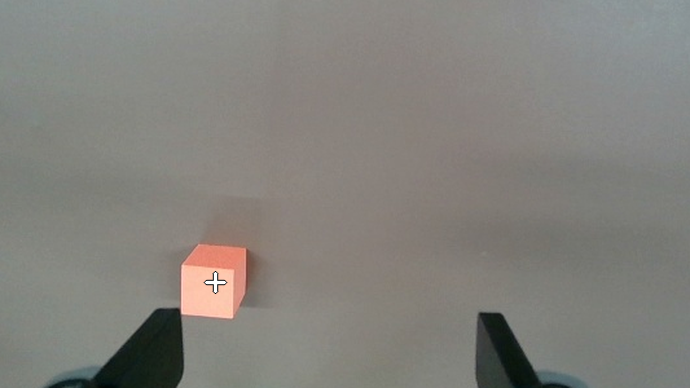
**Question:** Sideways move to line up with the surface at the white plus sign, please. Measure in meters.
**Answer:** left 0.157

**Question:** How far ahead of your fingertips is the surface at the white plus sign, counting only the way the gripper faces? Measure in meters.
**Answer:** 0.387

